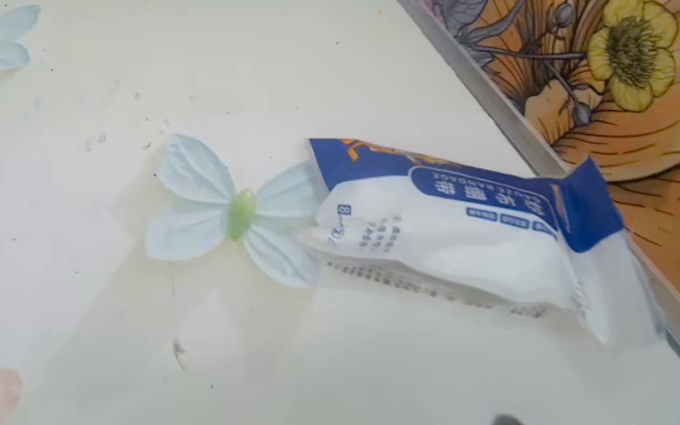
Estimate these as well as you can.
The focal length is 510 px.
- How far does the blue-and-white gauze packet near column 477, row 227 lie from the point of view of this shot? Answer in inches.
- 8.8 inches
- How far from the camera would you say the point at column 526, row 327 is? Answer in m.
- 0.242 meters
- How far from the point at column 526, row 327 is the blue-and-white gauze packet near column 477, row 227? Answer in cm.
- 4.9 centimeters
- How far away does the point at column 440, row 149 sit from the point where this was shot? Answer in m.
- 0.304 meters
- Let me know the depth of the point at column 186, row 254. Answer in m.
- 0.231 meters
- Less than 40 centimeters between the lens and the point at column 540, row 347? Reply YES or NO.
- YES
